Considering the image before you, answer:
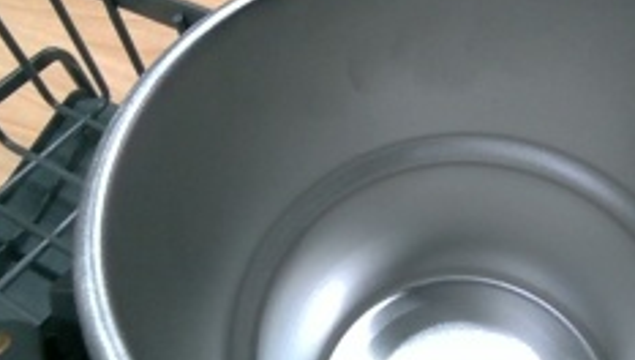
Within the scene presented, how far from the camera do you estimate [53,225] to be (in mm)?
212

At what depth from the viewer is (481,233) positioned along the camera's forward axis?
13.9 cm

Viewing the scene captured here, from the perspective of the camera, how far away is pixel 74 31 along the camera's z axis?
0.647 feet

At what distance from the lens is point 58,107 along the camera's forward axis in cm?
22.1

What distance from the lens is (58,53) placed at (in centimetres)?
22.0

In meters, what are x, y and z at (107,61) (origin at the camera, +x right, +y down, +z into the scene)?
(-0.102, -0.059, 0.311)

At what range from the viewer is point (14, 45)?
0.660 ft

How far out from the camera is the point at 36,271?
20.6 centimetres

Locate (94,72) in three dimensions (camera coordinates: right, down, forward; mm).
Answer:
(-75, -37, 213)

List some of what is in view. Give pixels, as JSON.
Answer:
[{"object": "cup", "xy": [497, 252]}]

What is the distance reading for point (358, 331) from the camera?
0.143m
